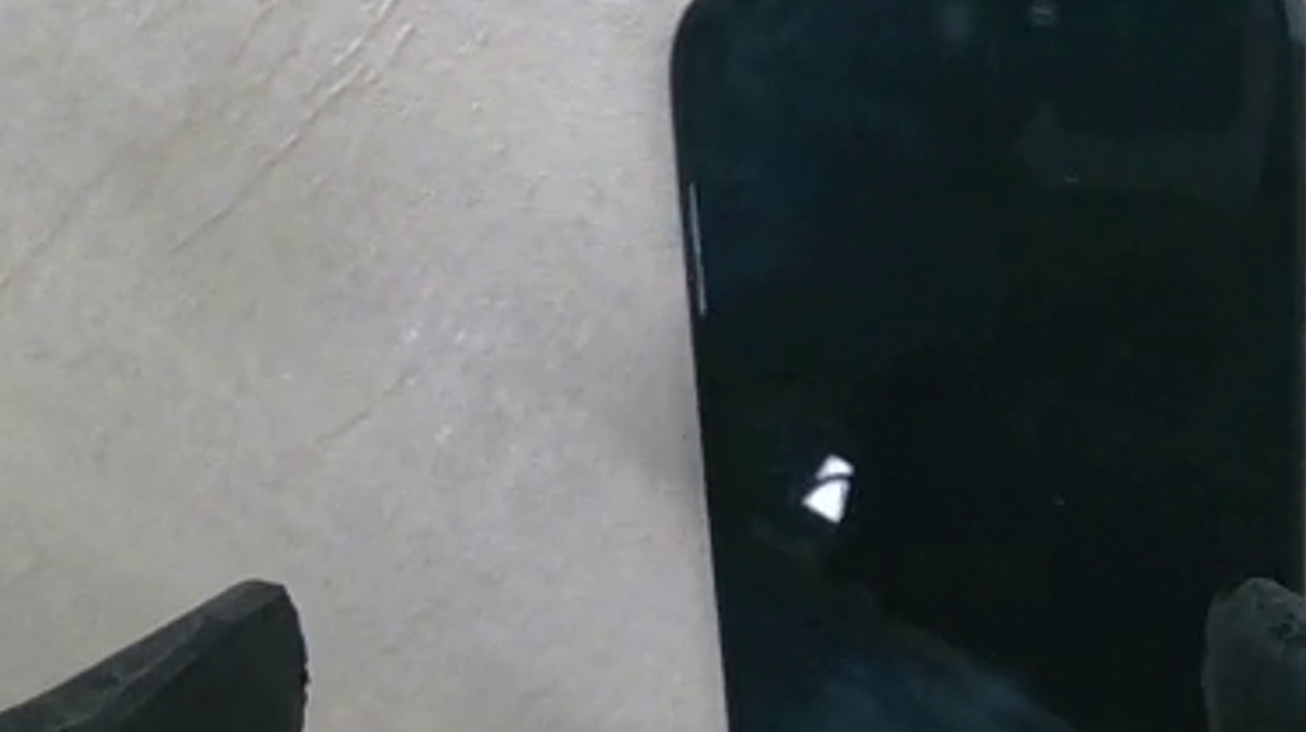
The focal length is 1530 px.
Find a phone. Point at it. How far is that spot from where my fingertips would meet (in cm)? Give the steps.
Where the fingertips would meet: pixel (754, 615), depth ≈ 15.0 cm
Phone: pixel (992, 506), depth ≈ 18.2 cm
Forward = object depth - fingertip depth = 18.2 - 15.0 = 3.2 cm
Right of the fingertips ≈ 2.8 cm
Down from the fingertips ≈ -1.0 cm
Distance = √(forward² + right² + down²) = √(3.2² + 2.8² + (-1.0)²) = 4.4 cm
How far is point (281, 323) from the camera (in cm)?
20.3
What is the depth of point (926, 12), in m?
0.17
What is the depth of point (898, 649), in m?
0.19
